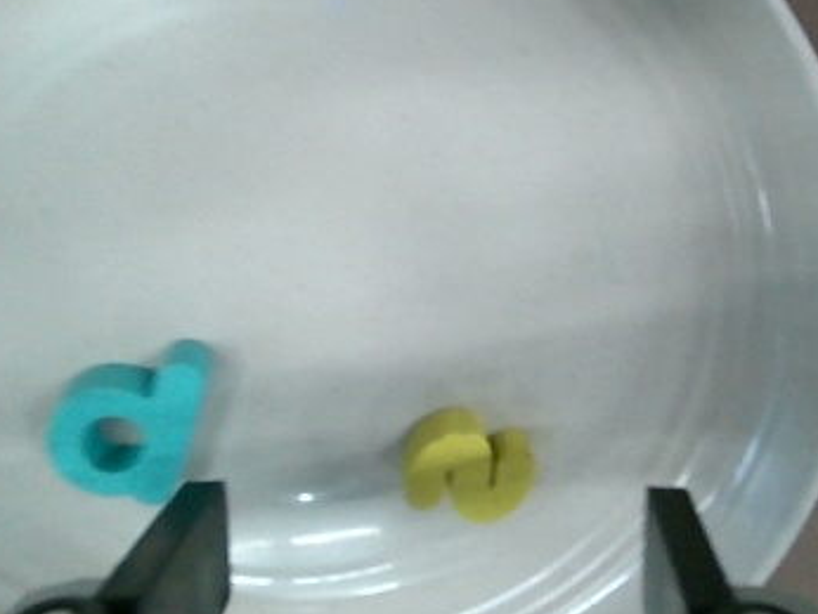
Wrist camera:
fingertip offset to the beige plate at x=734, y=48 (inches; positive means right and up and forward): (+1.8, +3.3, -0.5)
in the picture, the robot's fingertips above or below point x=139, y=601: above
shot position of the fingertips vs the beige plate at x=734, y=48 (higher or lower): lower
